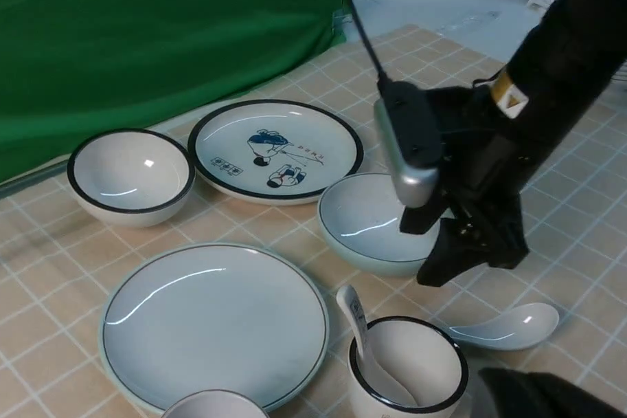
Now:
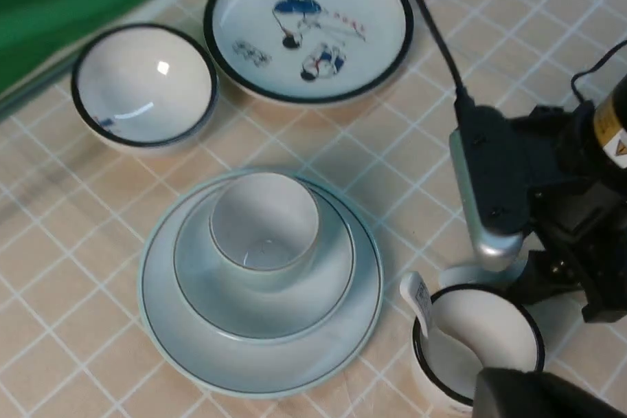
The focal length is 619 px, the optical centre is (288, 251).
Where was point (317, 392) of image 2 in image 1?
out of view
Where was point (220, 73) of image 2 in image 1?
[197, 172]
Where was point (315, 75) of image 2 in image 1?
[279, 184]
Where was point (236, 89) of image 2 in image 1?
[210, 188]
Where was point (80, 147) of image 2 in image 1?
[65, 222]
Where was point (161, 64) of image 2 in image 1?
[148, 161]
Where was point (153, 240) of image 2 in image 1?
[120, 290]
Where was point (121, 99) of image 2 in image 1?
[109, 183]
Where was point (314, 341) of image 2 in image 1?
[261, 382]
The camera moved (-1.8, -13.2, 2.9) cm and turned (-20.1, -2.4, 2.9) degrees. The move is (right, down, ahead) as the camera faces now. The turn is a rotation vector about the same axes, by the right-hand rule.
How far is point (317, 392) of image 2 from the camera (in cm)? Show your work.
In image 1: out of view, so can't triangulate
Depth ≈ 43.5 cm
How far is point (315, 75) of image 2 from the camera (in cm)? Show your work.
In image 1: (279, 184)
Lens distortion: small
With the camera's turn undone = (279, 184) rotated by (20.1, 2.4, -2.9) degrees = (296, -55)
Disparity in y = -55 − 75 = -130 px
Pixels from centre = -55 − 251 = -306 px
Depth = (focal length × move down − pixels from centre × move ahead) ÷ disparity = (619 × (-13.2) − (-306) × 2.9) ÷ (-130) = (-8170.8 − (-887.4)) ÷ (-130) = -7283.4 ÷ (-130) = 56.0 cm
